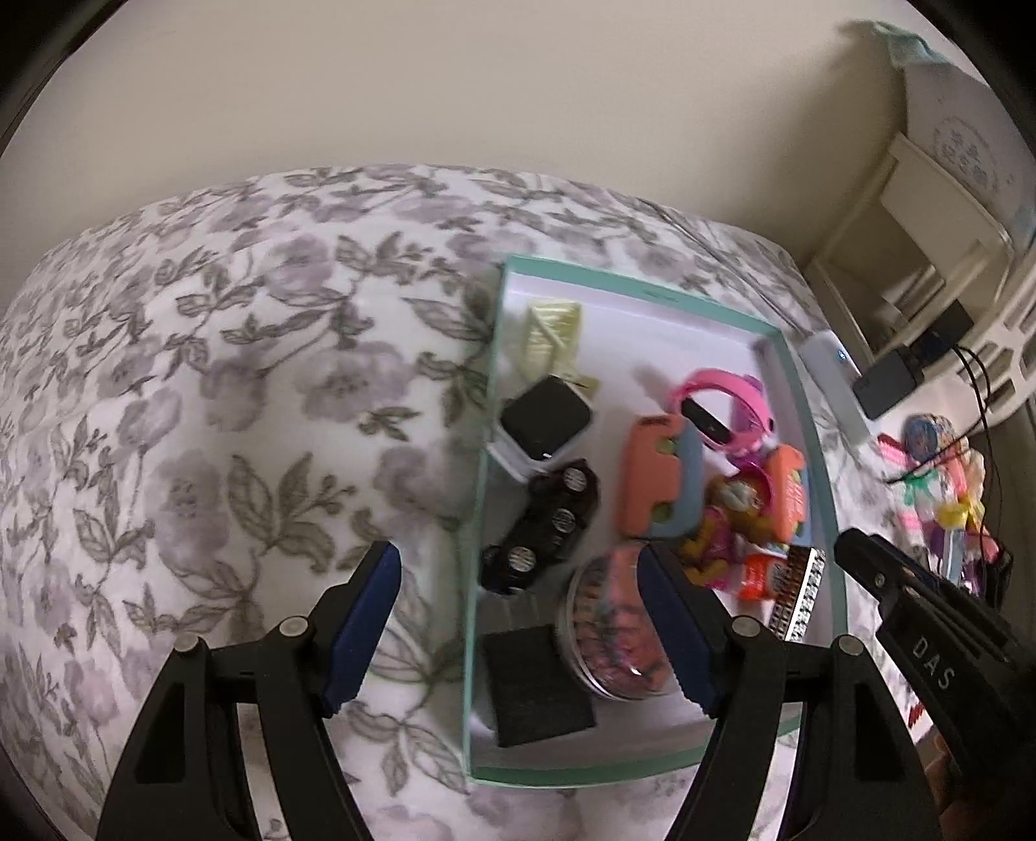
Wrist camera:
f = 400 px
> What's the real length of the black toy car, longest dimension in cm? Use a full sentence.
Based on the photo, the length of the black toy car is estimated at 7.1 centimetres.
> Am I right that the black toy car is wider than 1 centimetre? True or false?
True
> I want the one farther from the camera, the round tin or the black toy car. Use a full sentence.
Of the round tin and the black toy car, the one farther from the camera is the black toy car.
> What depth does the camera see the bedspread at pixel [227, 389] at in cm? Use a full sentence.
In camera coordinates, the bedspread has a depth of 20.4 centimetres.
> Say how far the black toy car at pixel [544, 524] is from the round tin at pixel [612, 641]. In cm, please. Use a full sentence.
The black toy car and the round tin sit about 5.8 centimetres from each other.
